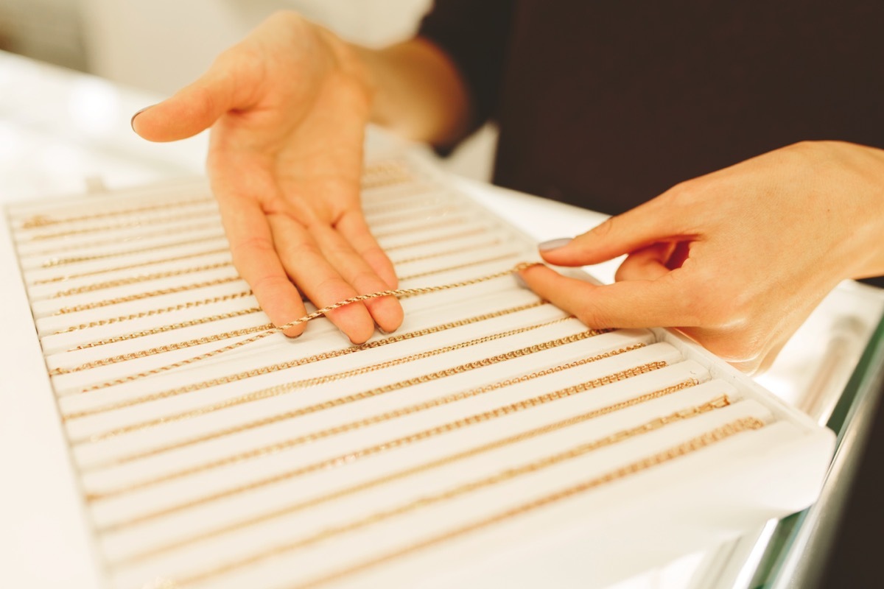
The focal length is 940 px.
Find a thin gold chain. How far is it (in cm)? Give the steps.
Pixel: (403, 441)
Edge pixels: (102, 529), (695, 383)
Apparent size = sqrt((695 - 102)^2 + (529 - 383)^2) = 611 px
True size: about 18.5 cm
Depth = focal length * true size / apparent size = 940 * 18.5 / 611 = 28.5 cm
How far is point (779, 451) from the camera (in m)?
0.291
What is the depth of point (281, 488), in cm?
27.8
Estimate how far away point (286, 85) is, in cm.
41.6
